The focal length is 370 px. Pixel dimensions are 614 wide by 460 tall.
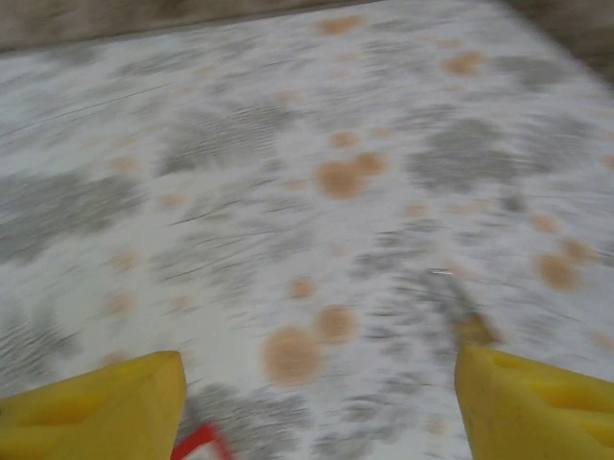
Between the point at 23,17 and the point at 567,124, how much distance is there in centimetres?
64.5

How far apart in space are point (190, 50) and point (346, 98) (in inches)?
7.43

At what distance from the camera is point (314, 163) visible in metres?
0.367

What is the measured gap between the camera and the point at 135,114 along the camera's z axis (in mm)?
362

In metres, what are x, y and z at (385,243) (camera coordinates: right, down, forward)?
(0.066, 0.012, 0.330)

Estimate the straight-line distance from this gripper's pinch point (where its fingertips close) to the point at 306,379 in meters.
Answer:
0.179

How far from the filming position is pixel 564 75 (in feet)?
1.775

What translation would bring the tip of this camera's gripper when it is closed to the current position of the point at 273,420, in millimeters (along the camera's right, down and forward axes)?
(-26, 89, 149)

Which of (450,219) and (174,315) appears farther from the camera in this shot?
(450,219)

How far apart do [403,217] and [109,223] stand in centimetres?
25.3

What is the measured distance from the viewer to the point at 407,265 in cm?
32.2

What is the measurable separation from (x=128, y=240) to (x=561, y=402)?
0.293 m

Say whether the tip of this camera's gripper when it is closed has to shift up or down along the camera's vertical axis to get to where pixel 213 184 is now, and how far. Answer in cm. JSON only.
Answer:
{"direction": "up", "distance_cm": 7.6}

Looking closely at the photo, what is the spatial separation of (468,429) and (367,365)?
0.626 feet

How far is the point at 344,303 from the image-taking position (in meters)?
0.294

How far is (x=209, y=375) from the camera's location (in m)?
0.250

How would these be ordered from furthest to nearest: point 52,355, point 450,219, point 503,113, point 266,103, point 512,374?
point 503,113 > point 266,103 > point 450,219 > point 52,355 > point 512,374

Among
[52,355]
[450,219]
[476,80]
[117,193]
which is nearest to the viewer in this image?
[52,355]

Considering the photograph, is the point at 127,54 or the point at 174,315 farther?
the point at 127,54

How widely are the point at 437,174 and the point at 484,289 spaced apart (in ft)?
0.421

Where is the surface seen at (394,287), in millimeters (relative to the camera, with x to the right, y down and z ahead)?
(70, 47, 309)

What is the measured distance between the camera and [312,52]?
0.466 m

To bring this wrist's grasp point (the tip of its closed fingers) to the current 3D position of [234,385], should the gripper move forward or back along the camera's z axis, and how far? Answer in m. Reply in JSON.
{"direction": "forward", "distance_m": 0.155}

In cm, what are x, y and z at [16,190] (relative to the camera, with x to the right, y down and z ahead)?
(-23.7, -3.3, 29.8)

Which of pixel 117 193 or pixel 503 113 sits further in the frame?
pixel 503 113

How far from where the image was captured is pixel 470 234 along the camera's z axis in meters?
0.352

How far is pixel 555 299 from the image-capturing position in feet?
1.080
